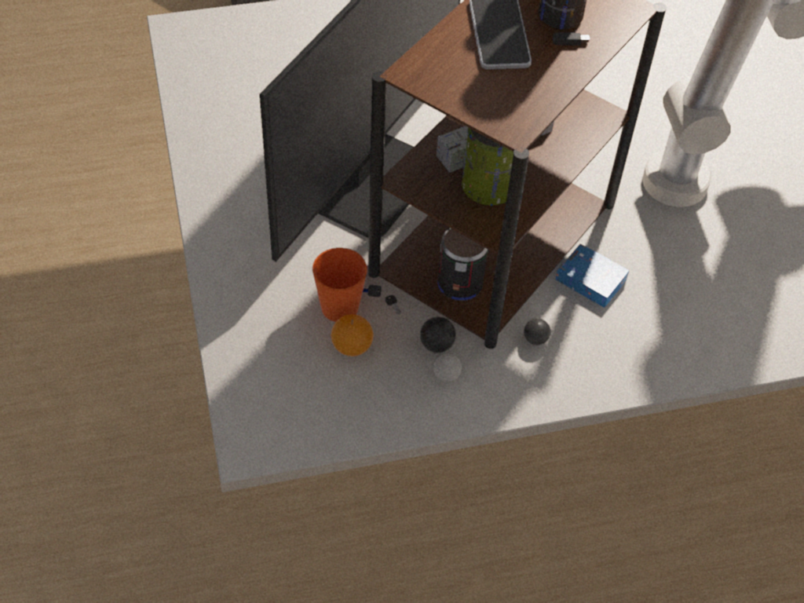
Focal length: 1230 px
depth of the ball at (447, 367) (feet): 6.1
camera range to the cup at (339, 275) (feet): 6.4
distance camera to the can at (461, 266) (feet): 6.3
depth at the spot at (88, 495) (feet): 8.8
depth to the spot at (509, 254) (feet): 5.8
